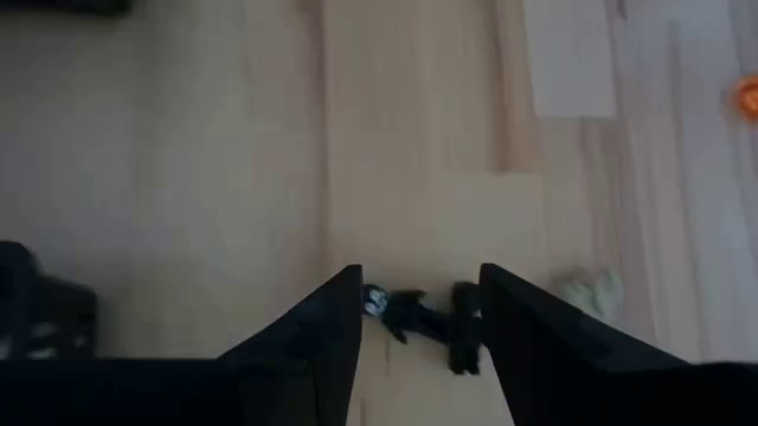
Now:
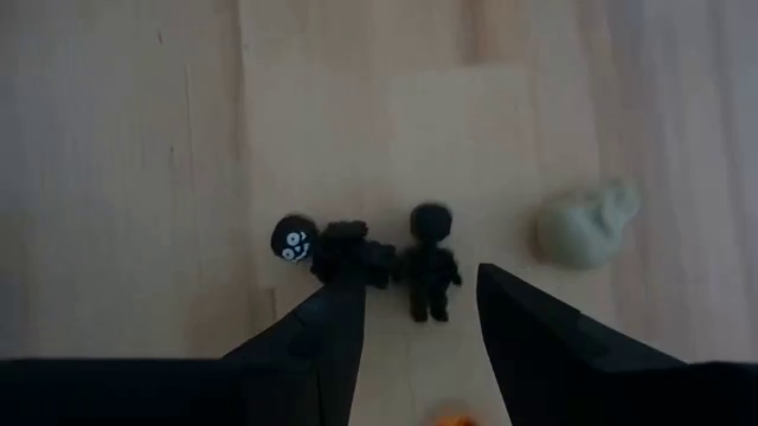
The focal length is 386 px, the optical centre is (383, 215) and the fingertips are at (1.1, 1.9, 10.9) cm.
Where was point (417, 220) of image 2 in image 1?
[459, 293]
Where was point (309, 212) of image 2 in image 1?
[377, 281]
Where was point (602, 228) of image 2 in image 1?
[596, 310]
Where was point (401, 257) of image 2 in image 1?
[445, 321]
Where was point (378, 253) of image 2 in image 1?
[430, 318]
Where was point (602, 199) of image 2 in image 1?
[596, 287]
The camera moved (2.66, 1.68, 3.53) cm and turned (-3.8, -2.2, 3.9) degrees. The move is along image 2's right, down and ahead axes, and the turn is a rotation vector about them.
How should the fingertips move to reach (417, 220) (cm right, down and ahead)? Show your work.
In image 1: (459, 293)
Lens distortion: small
Corrected for the turn = (459, 293) rotated by (3.8, 2.2, -3.9) degrees = (478, 261)
Disparity in x = 478 - 417 = 61 px
Pixels from centre = 478 - 383 = 95 px
Depth = (focal length * move right - pixels from centre * move ahead) / disparity = (386 * 2.66 - 95 * 3.53) / 61 = (1026.76 - 335.35) / 61 = 691.41 / 61 = 11.3 cm
Right of the camera = (x - centre x) * depth / focal length = (417 - 383) * 11.3 / 386 = 1.0 cm
Down from the camera = (y - centre y) * depth / focal length = (220 - 215) * 11.3 / 386 = 0.1 cm
Offset = (right, down, depth) - fingertips = (1.0, 0.1, 11.3) - (1.1, 1.9, 10.9) = (-0.1, -1.8, 0.4) cm
Between the fingers? maybe
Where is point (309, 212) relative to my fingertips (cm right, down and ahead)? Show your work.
In image 1: (377, 281)
Lens distortion: small
Corrected for the turn = (377, 281) rotated by (3.8, 2.2, -3.9) degrees = (395, 255)
Disparity in x = 395 - 309 = 86 px
Pixels from centre = 395 - 383 = 12 px
Depth = (focal length * move right - pixels from centre * move ahead) / disparity = (386 * 2.66 - 12 * 3.53) / 86 = (1026.76 - 42.36) / 86 = 984.4 / 86 = 11.4 cm
Right of the camera = (x - centre x) * depth / focal length = (309 - 383) * 11.4 / 386 = -2.2 cm
Down from the camera = (y - centre y) * depth / focal length = (212 - 215) * 11.4 / 386 = -0.1 cm
Offset = (right, down, depth) - fingertips = (-2.2, -0.1, 11.4) - (1.1, 1.9, 10.9) = (-3.3, -2.0, 0.5) cm
Between the fingers? maybe
